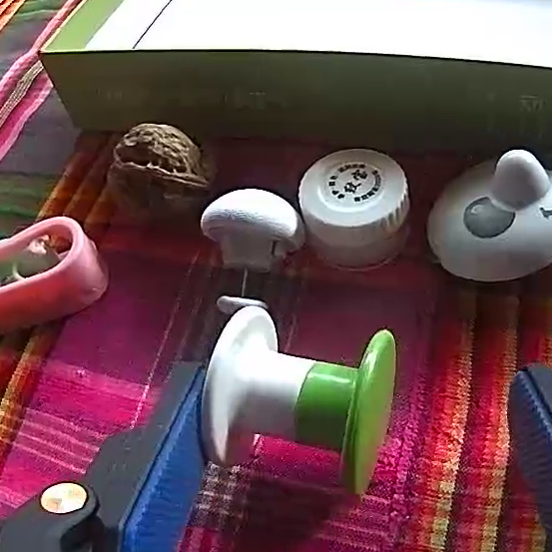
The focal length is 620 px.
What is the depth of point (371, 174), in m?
0.15
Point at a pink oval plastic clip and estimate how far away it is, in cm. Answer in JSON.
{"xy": [42, 275], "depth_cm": 14.4}
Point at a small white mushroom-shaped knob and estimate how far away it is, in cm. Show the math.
Position in the image: (253, 225)
Endpoints: (230, 192), (277, 264)
Apparent span = √((277 − 230)² + (264 − 192)²) = 86 px
Physical span ≈ 2.1 cm
Depth = focal length × physical span ÷ apparent span = 620 × 2.1 ÷ 86 = 15.1 cm
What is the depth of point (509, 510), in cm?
11.4
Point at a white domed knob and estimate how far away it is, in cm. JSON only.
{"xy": [519, 185], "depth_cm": 13.6}
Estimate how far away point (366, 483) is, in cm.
11.5
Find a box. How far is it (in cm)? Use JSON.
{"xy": [474, 13], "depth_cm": 22.2}
